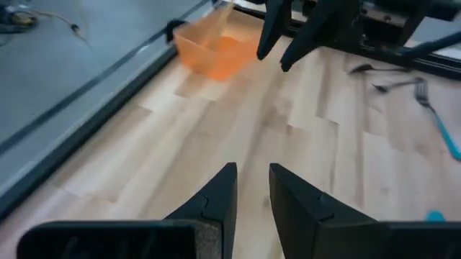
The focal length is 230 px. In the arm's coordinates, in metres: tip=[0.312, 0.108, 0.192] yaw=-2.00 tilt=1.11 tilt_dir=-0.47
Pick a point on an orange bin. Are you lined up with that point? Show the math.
Orange bin: at (217, 62)
Going straight down, the gripper lands: below the image
Offset right in the image ≈ -0.029 m
Offset up in the image ≈ 0.331 m
Image right, in the arm's axes = (cos(yaw), sin(yaw)) = (cos(-2.00), sin(-2.00)) = (-0.416, -0.909)
Image up, in the arm's axes = (-sin(yaw), cos(yaw)) = (0.909, -0.416)
Move = offset right · image right + offset up · image up = -0.029 · (-0.416, -0.909) + 0.331 · (0.909, -0.416) = (0.313, -0.111) m
Target = tip + move = (0.312, 0.108) + (0.313, -0.111) = (0.625, -0.003) m
Length of the move = √(0.313² + (-0.111)²) = 0.332 m
Lined up (within 0.02 m)? 0.332 ≥ 0.02, so no
